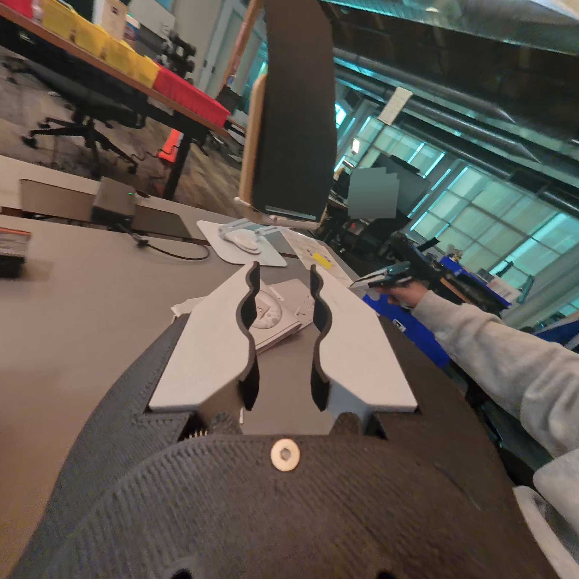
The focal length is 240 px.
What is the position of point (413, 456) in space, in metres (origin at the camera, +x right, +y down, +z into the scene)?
(0.026, 0.035, 0.050)

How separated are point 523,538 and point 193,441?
64 millimetres

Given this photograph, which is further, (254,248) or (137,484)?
(254,248)

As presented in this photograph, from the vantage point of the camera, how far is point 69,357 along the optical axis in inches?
9.61

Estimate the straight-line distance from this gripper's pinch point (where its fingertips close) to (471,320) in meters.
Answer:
0.494

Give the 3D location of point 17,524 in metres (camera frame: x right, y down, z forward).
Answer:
(-0.178, 0.154, 0.159)

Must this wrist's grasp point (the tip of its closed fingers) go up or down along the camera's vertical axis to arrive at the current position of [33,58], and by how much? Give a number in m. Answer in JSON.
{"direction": "up", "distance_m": 0.993}

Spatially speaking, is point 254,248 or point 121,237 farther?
point 254,248

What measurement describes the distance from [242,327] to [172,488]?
49 mm

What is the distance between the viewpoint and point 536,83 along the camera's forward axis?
126.80 inches

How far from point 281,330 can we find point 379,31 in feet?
19.805

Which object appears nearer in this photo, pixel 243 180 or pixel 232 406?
pixel 232 406

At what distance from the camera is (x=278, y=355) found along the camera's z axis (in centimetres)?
40.5

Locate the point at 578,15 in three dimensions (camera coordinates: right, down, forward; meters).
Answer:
(2.070, -1.964, 1.739)

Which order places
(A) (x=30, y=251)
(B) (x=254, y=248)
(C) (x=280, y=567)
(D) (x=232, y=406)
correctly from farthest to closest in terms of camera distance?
(B) (x=254, y=248) > (A) (x=30, y=251) > (D) (x=232, y=406) > (C) (x=280, y=567)

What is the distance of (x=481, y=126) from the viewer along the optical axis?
445.4 centimetres

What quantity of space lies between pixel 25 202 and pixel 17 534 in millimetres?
413

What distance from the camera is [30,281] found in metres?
0.278

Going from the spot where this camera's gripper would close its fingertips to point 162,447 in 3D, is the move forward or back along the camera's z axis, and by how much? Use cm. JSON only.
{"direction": "back", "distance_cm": 9.8}

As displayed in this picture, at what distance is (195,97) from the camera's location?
4.573 feet

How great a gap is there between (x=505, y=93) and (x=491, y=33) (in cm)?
215.5

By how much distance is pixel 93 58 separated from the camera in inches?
41.87

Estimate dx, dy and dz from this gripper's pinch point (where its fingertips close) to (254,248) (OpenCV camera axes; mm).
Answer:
(-93, -92, 482)

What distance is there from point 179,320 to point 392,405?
76mm

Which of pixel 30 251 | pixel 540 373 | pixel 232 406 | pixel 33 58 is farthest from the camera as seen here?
pixel 33 58

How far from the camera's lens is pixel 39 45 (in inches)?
40.95

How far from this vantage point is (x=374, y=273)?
2.061 ft
